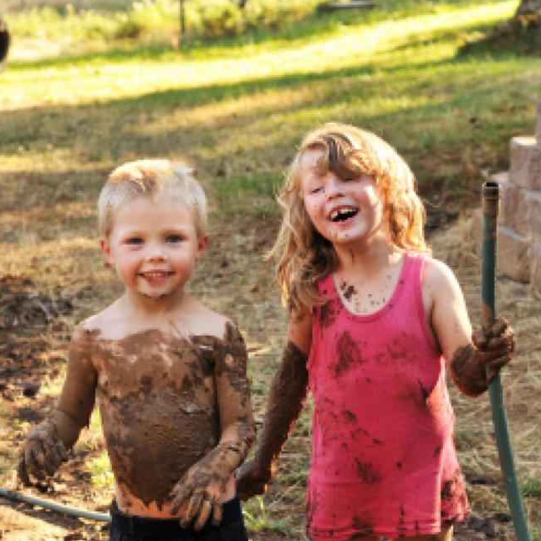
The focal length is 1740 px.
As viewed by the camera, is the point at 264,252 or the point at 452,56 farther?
the point at 452,56

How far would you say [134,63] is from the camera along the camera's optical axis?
23740 millimetres

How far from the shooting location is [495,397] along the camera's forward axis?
133 inches

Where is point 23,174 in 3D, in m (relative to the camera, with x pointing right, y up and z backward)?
(-1.97, 0.77, -13.89)

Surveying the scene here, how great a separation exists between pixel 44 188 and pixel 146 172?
9650 mm

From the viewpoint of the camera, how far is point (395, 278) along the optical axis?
12.1 ft

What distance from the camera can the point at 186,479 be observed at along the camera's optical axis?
3.38m

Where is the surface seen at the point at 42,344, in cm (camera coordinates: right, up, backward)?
(-110, -35, -835)

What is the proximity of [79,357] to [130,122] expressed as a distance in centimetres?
1324

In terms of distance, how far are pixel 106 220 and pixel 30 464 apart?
540mm

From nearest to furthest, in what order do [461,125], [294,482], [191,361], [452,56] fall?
[191,361], [294,482], [461,125], [452,56]

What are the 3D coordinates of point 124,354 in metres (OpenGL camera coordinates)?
(-0.31, -0.18, -3.64)

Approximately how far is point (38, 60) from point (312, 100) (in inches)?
412

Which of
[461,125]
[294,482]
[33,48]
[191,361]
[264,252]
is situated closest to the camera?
[191,361]

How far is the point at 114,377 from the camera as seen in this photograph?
366 cm

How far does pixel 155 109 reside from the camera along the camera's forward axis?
58.1ft

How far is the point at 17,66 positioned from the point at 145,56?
185cm

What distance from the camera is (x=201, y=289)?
9.48m

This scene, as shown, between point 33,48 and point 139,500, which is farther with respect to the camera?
point 33,48

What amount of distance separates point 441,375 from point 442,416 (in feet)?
0.28

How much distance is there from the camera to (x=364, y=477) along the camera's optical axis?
364 cm

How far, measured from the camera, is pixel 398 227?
3776mm

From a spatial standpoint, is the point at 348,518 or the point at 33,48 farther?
the point at 33,48
